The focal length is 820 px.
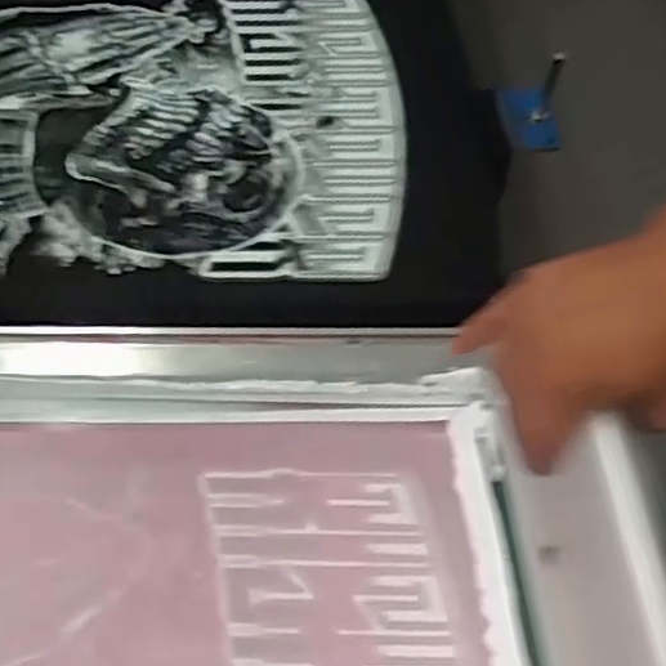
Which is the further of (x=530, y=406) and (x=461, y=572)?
(x=461, y=572)

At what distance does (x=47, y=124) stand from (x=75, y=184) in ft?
0.276

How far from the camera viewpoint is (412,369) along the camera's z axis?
0.541 metres

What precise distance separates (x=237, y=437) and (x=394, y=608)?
14.3 centimetres

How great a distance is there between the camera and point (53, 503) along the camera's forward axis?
49.2cm

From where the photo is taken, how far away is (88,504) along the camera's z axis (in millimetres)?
493

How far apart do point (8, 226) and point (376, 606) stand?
392mm

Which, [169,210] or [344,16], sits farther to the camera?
[344,16]

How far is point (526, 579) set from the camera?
0.460 metres

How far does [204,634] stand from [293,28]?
1.799ft

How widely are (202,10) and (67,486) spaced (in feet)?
1.609

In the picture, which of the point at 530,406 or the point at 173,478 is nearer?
the point at 530,406

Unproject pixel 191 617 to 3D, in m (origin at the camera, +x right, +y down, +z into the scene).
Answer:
(-0.082, 0.163, 0.465)

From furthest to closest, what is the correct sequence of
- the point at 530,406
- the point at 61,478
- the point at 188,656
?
1. the point at 61,478
2. the point at 188,656
3. the point at 530,406

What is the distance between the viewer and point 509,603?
473mm

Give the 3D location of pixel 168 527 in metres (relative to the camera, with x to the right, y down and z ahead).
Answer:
(-0.101, 0.118, 0.491)

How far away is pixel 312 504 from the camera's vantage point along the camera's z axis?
509 millimetres

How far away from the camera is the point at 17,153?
26.06 inches

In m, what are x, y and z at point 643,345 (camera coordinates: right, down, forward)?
(0.137, 0.006, 0.384)

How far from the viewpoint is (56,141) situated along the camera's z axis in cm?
67.6

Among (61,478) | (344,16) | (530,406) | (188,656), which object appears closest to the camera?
(530,406)

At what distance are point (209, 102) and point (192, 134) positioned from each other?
0.040 metres

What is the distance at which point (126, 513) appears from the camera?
491 mm
